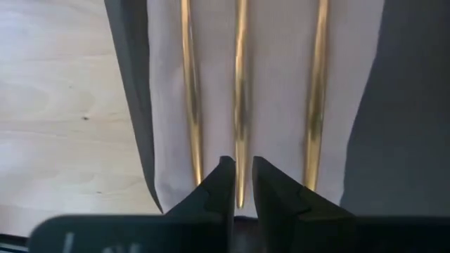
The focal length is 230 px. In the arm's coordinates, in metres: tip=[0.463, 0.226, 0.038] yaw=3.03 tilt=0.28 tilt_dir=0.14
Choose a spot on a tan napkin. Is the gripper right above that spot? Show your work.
Tan napkin: pixel (274, 84)
Spot straight below the gripper: (256, 137)
Gap right in the picture: about 0.008 m
Gap up in the picture: about 0.031 m
Picture right, in the arm's axes = (cos(yaw), sin(yaw)) = (cos(3.03), sin(3.03)) = (-0.994, 0.111)
Picture up, in the arm's axes = (-sin(yaw), cos(yaw)) = (-0.111, -0.994)
Move = gap right * picture right + gap up * picture up = 0.008 * (-0.994, 0.111) + 0.031 * (-0.111, -0.994) = (-0.011, -0.030) m
New position = tip + move = (0.463, 0.226) + (-0.011, -0.030) = (0.452, 0.196) m
Distance to move = sqrt((-0.011)^2 + (-0.030)^2) = 0.032 m
Lined up (within 0.02 m)? 0.032 >= 0.02, so no
